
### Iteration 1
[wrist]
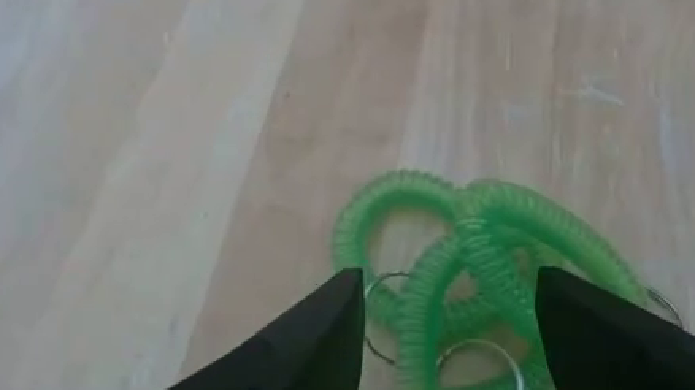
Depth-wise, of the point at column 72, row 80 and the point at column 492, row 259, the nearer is the point at column 492, row 259.
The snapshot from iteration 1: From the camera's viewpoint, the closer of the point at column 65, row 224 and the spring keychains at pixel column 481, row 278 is the spring keychains at pixel column 481, row 278.

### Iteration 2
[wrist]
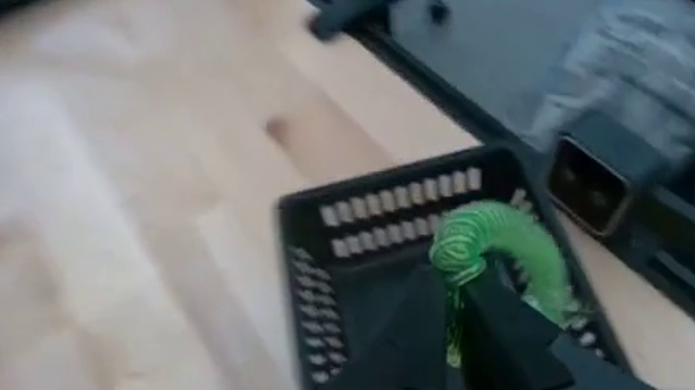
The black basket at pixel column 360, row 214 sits 23.9 cm from the camera.

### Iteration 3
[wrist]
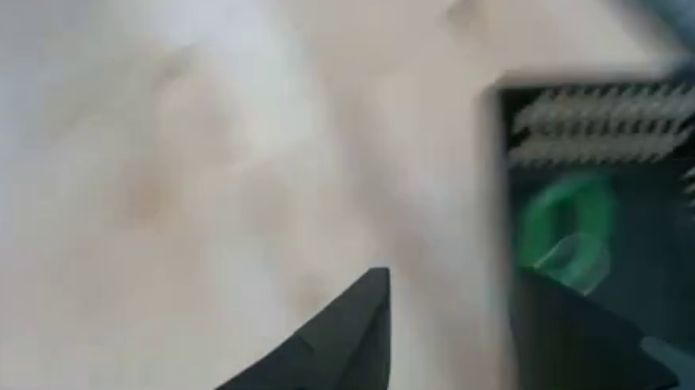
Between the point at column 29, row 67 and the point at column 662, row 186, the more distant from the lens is the point at column 29, row 67.
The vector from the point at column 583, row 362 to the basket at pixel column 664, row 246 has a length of 18.0 cm.
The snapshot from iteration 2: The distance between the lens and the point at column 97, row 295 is 28.2 cm.

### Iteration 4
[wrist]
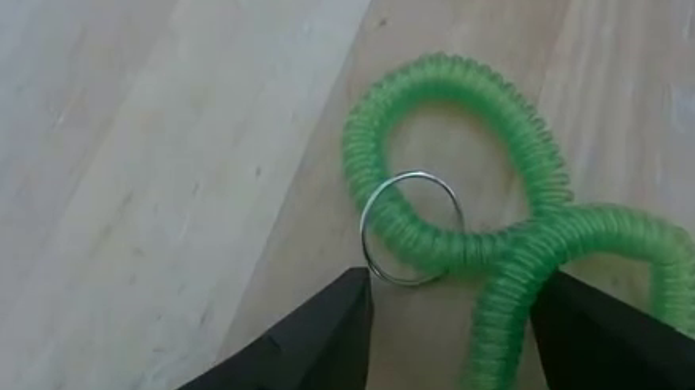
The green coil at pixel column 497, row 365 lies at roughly 9.2 cm from the camera.

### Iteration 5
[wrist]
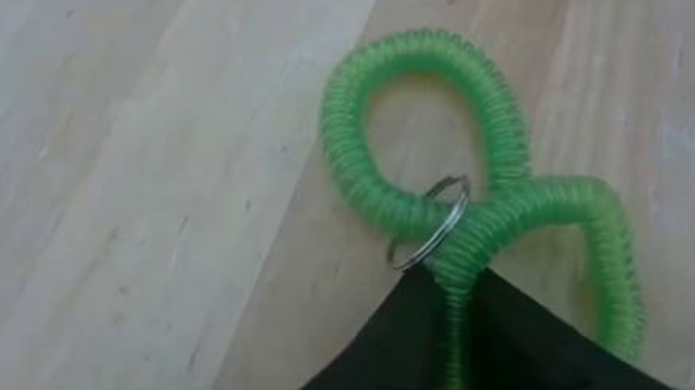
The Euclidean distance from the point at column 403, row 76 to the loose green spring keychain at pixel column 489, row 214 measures 3.3 cm.

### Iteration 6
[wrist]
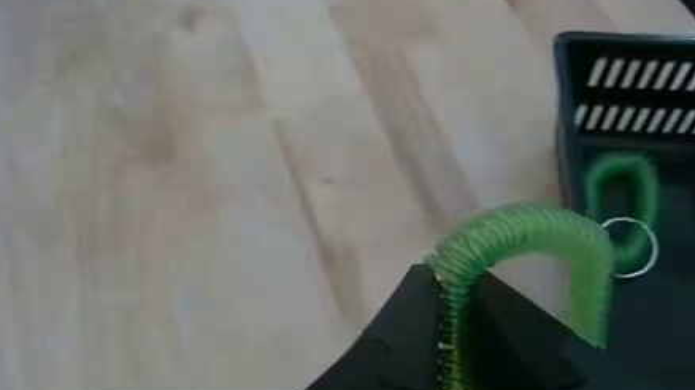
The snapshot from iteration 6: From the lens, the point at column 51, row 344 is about 20.5 cm away.
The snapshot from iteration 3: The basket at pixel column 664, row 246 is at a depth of 21.3 cm.
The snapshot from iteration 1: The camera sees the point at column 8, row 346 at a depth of 15.2 cm.
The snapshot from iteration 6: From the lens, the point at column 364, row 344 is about 7.1 cm away.
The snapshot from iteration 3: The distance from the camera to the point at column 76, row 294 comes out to 25.4 cm.
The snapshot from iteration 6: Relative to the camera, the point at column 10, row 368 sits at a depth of 20.2 cm.
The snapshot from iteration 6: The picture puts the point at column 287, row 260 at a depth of 21.3 cm.
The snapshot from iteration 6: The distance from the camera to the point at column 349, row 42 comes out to 26.8 cm.
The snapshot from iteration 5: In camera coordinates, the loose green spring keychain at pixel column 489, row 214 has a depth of 9.2 cm.
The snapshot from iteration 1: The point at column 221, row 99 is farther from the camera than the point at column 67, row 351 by 3.4 cm.
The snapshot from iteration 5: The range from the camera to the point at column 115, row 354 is 9.6 cm.
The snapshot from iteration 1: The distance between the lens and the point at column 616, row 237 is 13.7 cm.
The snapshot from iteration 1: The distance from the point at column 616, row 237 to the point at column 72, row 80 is 19.3 cm.
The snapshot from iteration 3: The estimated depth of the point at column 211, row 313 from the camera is 23.9 cm.
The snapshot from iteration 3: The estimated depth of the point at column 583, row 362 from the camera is 6.9 cm.
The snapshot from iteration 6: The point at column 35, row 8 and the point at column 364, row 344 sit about 30.9 cm from each other.
